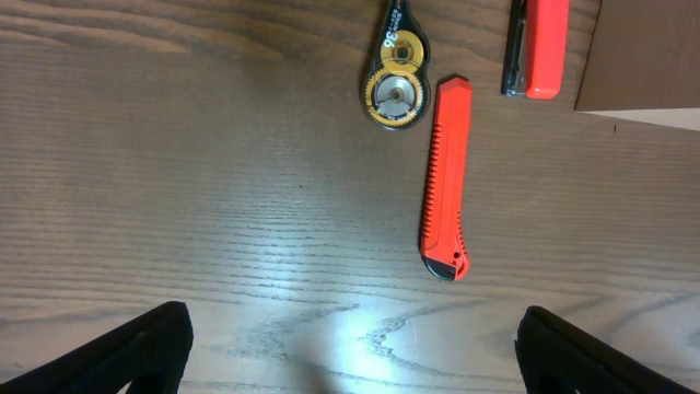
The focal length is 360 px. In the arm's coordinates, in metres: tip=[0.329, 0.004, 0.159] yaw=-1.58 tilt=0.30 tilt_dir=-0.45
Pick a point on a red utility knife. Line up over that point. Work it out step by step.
Red utility knife: at (443, 251)
Going straight down, the gripper lands at: (321, 200)
Gap right in the image: about 0.090 m
Gap up in the image: about -0.037 m
Image right, in the arm's axes = (cos(yaw), sin(yaw)) = (cos(-1.58), sin(-1.58)) = (-0.009, -1.000)
Image up, in the arm's axes = (-sin(yaw), cos(yaw)) = (1.000, -0.009)
Move = gap right * image right + gap up * image up = 0.090 * (-0.009, -1.000) + (-0.037) * (1.000, -0.009) = (-0.038, -0.090) m
New position = tip + move = (0.329, 0.004) + (-0.038, -0.090) = (0.291, -0.086) m
Distance to move = sqrt((-0.038)^2 + (-0.090)^2) = 0.098 m
Lined up already (within 0.02 m)? 0.098 >= 0.02, so no
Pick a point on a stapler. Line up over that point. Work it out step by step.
Stapler: at (536, 47)
Going straight down, the gripper lands at: (321, 200)
Gap right in the image: about 0.131 m
Gap up in the image: about 0.102 m
Image right, in the arm's axes = (cos(yaw), sin(yaw)) = (cos(-1.58), sin(-1.58)) = (-0.009, -1.000)
Image up, in the arm's axes = (-sin(yaw), cos(yaw)) = (1.000, -0.009)
Move = gap right * image right + gap up * image up = 0.131 * (-0.009, -1.000) + 0.102 * (1.000, -0.009) = (0.101, -0.132) m
New position = tip + move = (0.329, 0.004) + (0.101, -0.132) = (0.430, -0.128) m
Distance to move = sqrt(0.101^2 + (-0.132)^2) = 0.166 m
Lined up already (within 0.02 m)? 0.166 >= 0.02, so no
